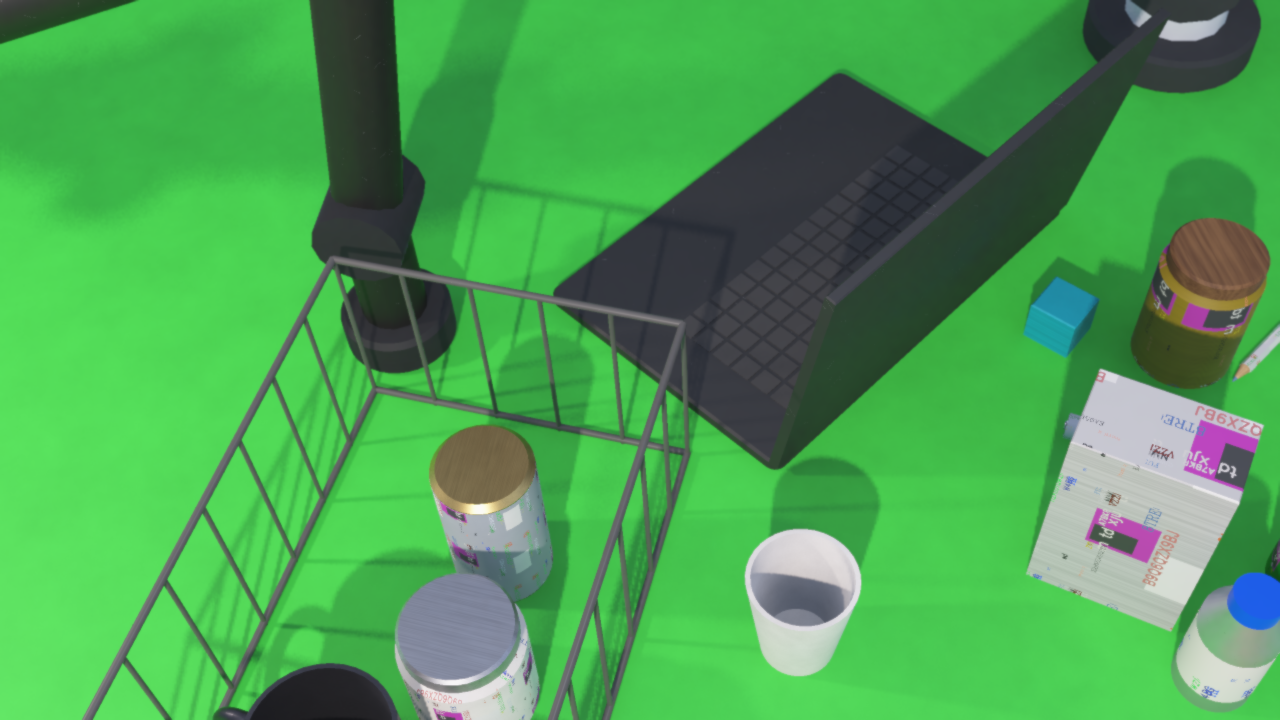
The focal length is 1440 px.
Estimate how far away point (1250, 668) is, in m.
0.842
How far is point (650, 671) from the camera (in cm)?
92.5
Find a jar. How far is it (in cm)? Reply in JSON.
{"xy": [1200, 303], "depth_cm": 96.6}
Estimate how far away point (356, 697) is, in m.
0.846
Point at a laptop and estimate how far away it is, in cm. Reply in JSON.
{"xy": [817, 229], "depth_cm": 113.5}
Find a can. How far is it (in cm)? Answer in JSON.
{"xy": [493, 507], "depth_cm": 86.5}
